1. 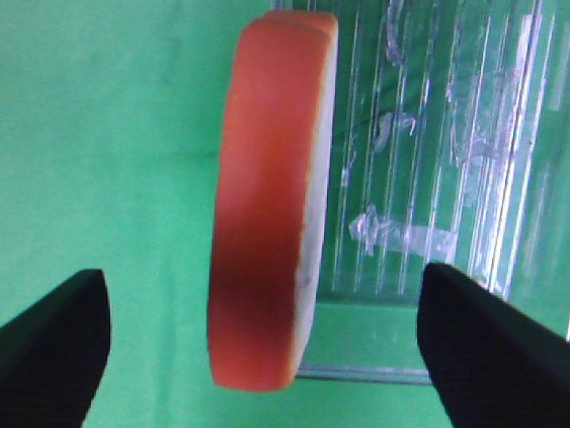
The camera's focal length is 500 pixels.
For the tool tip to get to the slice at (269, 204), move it 0 in right, 1 in up and 0 in back.
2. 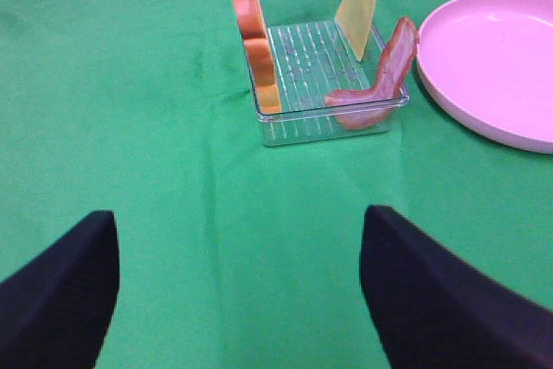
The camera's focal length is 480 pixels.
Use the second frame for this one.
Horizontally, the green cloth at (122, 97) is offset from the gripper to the left.
